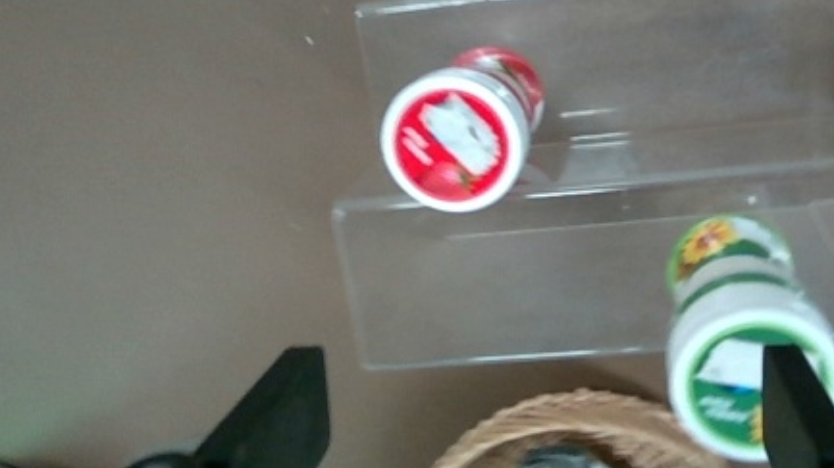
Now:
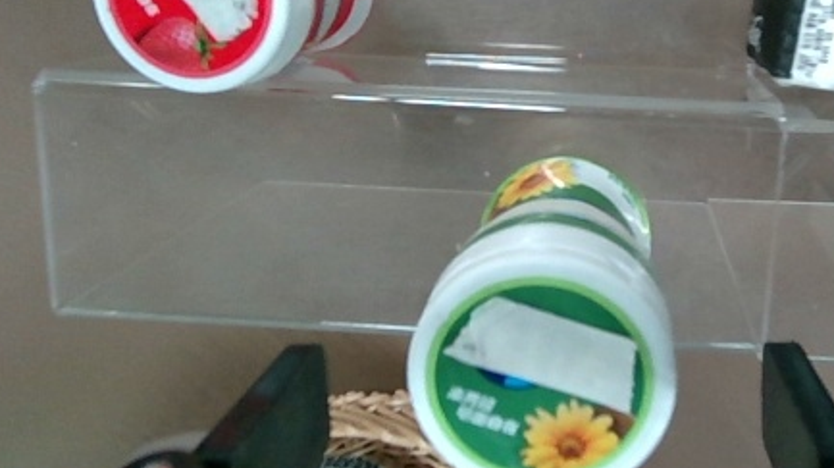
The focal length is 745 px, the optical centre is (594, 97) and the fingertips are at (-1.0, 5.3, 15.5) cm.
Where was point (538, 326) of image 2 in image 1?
[752, 353]
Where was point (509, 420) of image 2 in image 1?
[740, 413]
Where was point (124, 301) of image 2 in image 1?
[414, 355]
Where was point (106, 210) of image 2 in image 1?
[394, 294]
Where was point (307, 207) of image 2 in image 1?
[536, 273]
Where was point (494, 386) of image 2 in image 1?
[729, 393]
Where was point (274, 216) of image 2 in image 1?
[513, 283]
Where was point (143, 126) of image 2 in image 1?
[414, 232]
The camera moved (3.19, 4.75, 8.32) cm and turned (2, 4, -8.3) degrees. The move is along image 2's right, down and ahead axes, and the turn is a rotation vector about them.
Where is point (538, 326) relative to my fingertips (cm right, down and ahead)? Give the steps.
Same point in image 1: (752, 353)
Lens distortion: small
Corrected for the turn = (752, 353) rotated by (-2, -4, 8.3) degrees = (660, 396)
Disparity in x = 660 − 538 = 122 px
Pixels from centre = 660 − 594 = 66 px
Depth = (focal length × move right − pixels from centre × move ahead) / disparity = (745 × 3.19 − 66 × 8.32) / 122 = (2376.55 − 549.12) / 122 = 1827.43 / 122 = 15.0 cm
Right of the camera = (x − centre x) × depth / focal length = (538 − 594) × 15.0 / 745 = -1.1 cm
Down from the camera = (y − centre y) × depth / focal length = (326 − 97) × 15.0 / 745 = 4.6 cm
Offset = (right, down, depth) − fingertips = (-1.1, 4.6, 15.0) − (-1.0, 5.3, 15.5) = (-0.1, -0.7, -0.5) cm
Between the fingers? yes
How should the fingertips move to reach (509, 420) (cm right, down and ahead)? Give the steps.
Same point in image 1: (740, 413)
Lens distortion: small
Corrected for the turn = (740, 413) rotated by (-2, -4, 8.3) degrees = (640, 455)
Disparity in x = 640 − 509 = 131 px
Pixels from centre = 640 − 594 = 46 px
Depth = (focal length × move right − pixels from centre × move ahead) / disparity = (745 × 3.19 − 46 × 8.32) / 131 = (2376.55 − 382.72) / 131 = 1993.83 / 131 = 15.2 cm
Right of the camera = (x − centre x) × depth / focal length = (509 − 594) × 15.2 / 745 = -1.7 cm
Down from the camera = (y − centre y) × depth / focal length = (420 − 97) × 15.2 / 745 = 6.6 cm
Offset = (right, down, depth) − fingertips = (-1.7, 6.6, 15.2) − (-1.0, 5.3, 15.5) = (-0.7, 1.3, -0.3) cm
Between the fingers? maybe
